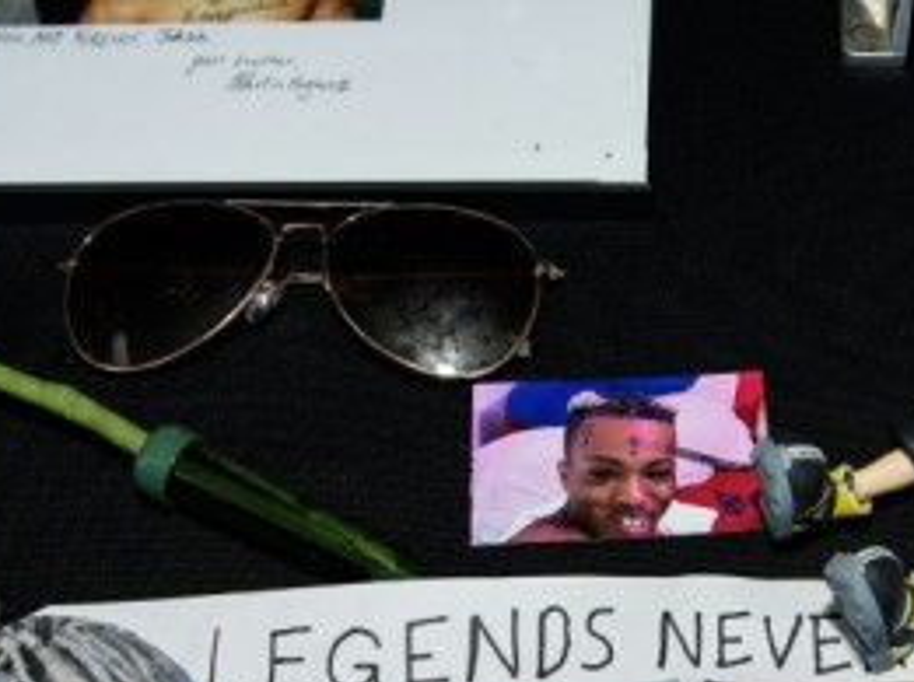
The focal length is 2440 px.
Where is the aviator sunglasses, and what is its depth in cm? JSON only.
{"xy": [362, 267], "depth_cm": 69.9}
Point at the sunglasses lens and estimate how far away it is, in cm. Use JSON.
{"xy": [435, 288], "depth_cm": 69.7}
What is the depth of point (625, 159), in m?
0.710
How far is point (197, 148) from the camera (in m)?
0.712
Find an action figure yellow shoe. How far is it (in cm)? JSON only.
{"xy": [884, 606], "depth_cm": 63.2}
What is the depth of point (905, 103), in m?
0.745
